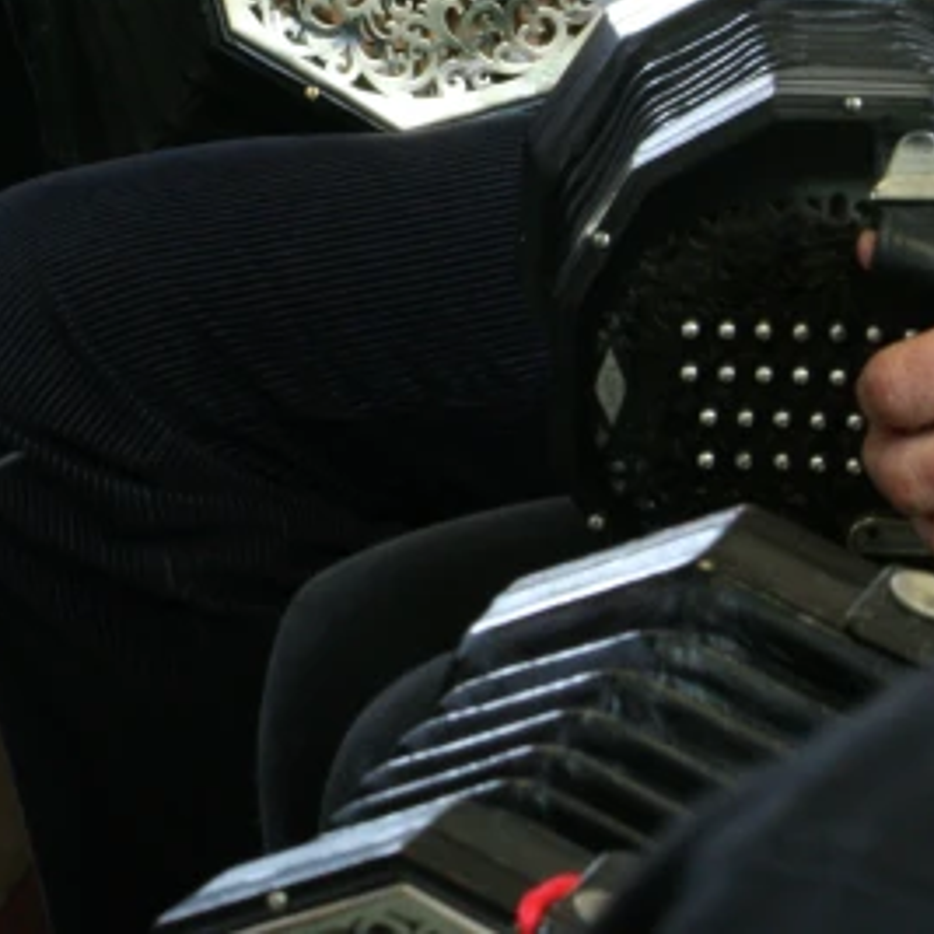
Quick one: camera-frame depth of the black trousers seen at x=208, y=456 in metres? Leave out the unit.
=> 1.54
